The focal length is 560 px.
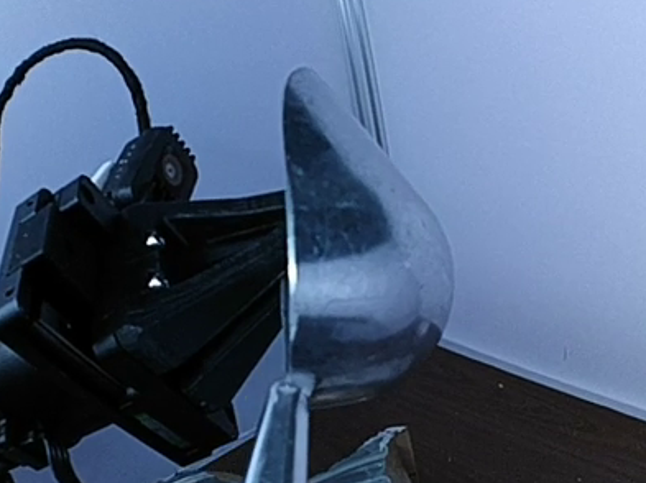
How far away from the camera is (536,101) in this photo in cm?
62.8

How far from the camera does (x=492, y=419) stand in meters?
0.675

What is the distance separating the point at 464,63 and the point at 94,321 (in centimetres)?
64.6

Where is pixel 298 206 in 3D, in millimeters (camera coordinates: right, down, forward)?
(-5, -7, 109)

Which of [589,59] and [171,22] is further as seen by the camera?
[171,22]

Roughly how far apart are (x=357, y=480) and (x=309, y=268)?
177 millimetres

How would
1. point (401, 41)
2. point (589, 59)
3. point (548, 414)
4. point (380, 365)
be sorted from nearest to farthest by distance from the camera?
point (380, 365)
point (589, 59)
point (548, 414)
point (401, 41)

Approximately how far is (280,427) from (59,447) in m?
0.121

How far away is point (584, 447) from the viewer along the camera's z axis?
58.7 cm

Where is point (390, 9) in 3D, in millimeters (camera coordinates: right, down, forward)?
(99, -332, 750)

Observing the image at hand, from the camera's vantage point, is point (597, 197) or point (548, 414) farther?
point (548, 414)

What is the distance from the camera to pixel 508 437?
0.636 meters

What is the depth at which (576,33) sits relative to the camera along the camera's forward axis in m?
0.557

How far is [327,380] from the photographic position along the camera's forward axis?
108mm

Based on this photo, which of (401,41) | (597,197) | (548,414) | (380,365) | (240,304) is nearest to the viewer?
(380,365)

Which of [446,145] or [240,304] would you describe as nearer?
[240,304]

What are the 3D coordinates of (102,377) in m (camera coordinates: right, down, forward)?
(-0.066, 0.041, 0.157)

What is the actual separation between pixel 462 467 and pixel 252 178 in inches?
17.98

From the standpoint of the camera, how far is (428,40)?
724 mm

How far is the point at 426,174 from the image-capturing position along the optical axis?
2.666 feet

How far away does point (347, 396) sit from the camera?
0.375 ft

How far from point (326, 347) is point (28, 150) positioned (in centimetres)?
55.6

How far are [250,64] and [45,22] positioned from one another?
276 mm
